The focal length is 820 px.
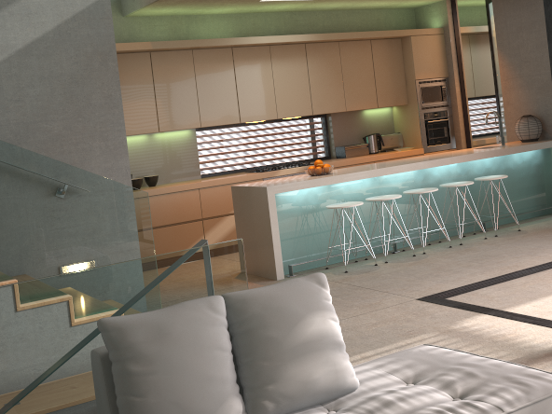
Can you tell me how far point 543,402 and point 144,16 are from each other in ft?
26.4

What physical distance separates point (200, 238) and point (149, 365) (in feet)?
22.3

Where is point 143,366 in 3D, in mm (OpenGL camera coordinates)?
(-461, -556, -3024)

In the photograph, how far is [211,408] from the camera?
10.2 ft

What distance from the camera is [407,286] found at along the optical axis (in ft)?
22.9

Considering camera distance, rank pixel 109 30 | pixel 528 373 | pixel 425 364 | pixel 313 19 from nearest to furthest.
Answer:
pixel 528 373
pixel 425 364
pixel 109 30
pixel 313 19

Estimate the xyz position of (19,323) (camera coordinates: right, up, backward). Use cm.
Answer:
(-103, -46, -352)

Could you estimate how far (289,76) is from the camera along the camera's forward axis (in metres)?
10.5

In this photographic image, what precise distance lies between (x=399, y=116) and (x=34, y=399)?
28.9 ft

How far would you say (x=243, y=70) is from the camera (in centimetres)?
1023

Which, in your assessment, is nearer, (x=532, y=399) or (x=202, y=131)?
(x=532, y=399)

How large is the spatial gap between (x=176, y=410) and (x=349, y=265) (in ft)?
17.6

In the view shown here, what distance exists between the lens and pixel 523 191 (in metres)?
9.70

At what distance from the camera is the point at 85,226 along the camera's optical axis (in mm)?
5776

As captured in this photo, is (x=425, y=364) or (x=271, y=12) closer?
(x=425, y=364)

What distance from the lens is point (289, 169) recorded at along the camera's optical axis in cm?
1032

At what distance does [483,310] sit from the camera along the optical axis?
5853 millimetres

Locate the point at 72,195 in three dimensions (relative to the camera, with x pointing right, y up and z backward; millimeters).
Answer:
(-1363, 87, -5726)

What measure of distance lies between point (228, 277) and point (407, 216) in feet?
17.1

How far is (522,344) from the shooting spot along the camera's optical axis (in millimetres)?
4980

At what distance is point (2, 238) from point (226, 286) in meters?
2.21

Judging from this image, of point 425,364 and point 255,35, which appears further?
point 255,35

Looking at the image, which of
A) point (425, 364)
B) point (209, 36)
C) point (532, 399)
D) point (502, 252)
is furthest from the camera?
point (209, 36)
